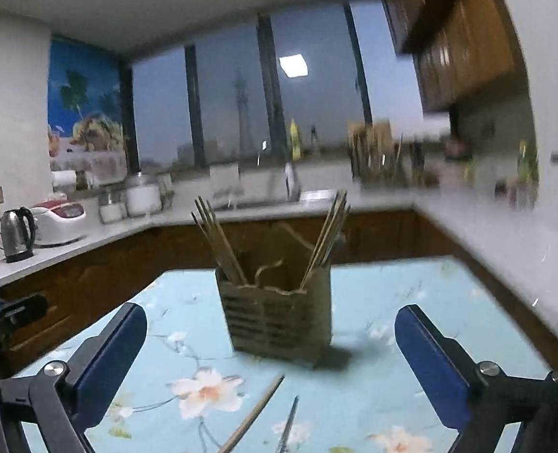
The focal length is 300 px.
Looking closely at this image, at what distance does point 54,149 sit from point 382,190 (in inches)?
84.85

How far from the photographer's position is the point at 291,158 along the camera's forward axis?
192.4 cm

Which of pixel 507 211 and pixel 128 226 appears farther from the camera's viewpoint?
pixel 128 226

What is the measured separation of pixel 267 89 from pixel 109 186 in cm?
139.1

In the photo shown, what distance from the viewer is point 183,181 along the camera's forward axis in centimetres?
216.5

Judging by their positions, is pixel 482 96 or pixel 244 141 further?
pixel 244 141

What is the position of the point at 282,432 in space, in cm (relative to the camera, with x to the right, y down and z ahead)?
(0.5, 21.7, 26.0)

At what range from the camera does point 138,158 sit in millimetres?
2388

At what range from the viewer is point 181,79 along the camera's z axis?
2.180m

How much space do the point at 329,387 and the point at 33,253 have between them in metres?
1.390

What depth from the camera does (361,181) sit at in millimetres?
1713

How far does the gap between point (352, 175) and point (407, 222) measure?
493 millimetres

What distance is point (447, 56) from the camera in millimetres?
1084

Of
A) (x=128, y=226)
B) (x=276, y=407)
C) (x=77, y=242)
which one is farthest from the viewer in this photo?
(x=128, y=226)

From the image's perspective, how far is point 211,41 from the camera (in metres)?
2.068

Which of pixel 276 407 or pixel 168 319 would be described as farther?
pixel 168 319

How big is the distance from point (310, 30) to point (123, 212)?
190.4 centimetres

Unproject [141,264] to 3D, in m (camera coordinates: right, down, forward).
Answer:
(-0.759, 0.216, 1.525)

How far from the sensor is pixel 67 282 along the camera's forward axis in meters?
1.021

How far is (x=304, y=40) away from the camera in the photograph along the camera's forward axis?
6.308ft

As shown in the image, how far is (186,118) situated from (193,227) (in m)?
1.128

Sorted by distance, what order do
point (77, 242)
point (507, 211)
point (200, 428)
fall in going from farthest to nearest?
point (77, 242)
point (507, 211)
point (200, 428)

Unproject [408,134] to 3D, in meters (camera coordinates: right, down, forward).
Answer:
(0.899, -0.628, 1.858)
